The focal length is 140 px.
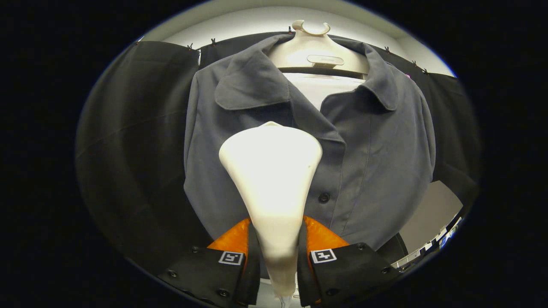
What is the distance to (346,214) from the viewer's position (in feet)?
0.580

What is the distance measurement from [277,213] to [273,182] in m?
0.032

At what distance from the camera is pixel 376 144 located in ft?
0.546

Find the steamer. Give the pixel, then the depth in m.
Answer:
(272, 171), 0.118 m

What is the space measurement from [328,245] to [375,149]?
166mm

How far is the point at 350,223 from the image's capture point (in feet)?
0.580

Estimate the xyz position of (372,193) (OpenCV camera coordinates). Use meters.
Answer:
(0.151, 0.068, 0.174)

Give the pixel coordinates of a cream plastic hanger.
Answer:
(314,49)

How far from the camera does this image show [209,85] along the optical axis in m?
0.179

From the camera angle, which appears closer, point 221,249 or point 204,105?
point 221,249

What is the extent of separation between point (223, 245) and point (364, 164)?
0.204m

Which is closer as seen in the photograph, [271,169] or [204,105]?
[271,169]

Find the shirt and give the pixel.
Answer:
[376, 162]

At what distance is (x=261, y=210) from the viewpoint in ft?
0.366

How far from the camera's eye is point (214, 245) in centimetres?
7.8

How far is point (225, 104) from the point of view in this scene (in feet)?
0.550

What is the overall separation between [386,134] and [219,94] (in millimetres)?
260

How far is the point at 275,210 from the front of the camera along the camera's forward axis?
11.0 cm

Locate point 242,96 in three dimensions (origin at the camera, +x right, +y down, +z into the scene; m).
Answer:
(-0.049, -0.095, 0.168)
